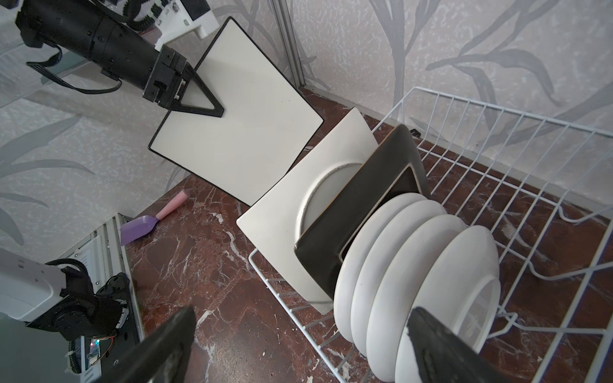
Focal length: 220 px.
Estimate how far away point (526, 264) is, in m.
0.324
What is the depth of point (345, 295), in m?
0.228
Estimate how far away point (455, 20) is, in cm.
36.6
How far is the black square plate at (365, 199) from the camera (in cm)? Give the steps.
Physical size ≈ 19.1 cm
Edges: (307, 272), (419, 155)
Size in pixels = √((419 - 307)² + (272 - 155)²) = 162 px
Distance = focal length × physical size / size in pixels = 220 × 19.1 / 162 = 25.9 cm
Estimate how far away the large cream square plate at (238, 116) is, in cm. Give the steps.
Physical size ≈ 21.4 cm
Edges: (203, 178), (276, 68)
Size in pixels = √((276 - 203)² + (178 - 68)²) = 132 px
Distance = focal length × physical size / size in pixels = 220 × 21.4 / 132 = 35.7 cm
